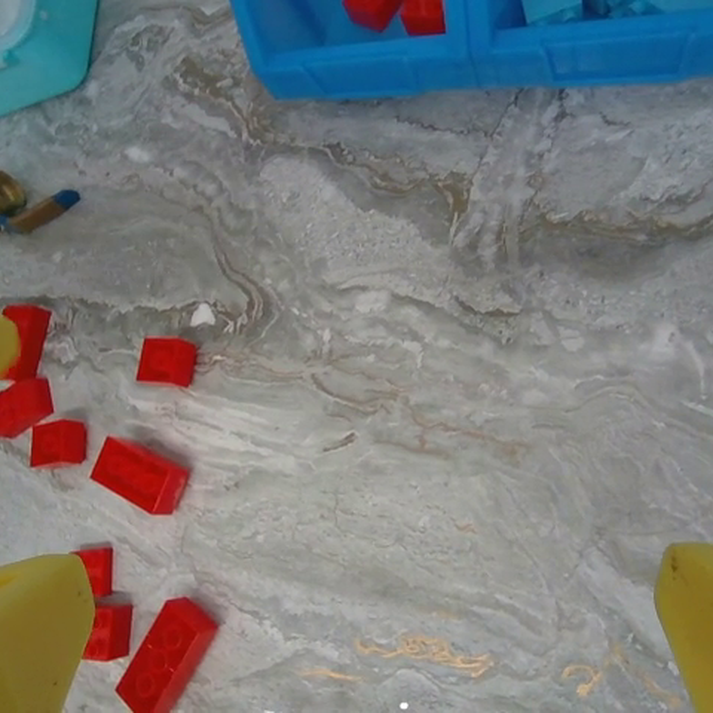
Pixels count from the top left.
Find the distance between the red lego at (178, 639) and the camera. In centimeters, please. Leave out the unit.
34.2
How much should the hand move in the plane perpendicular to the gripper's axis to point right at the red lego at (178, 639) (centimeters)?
left 11.2, then down 22.5
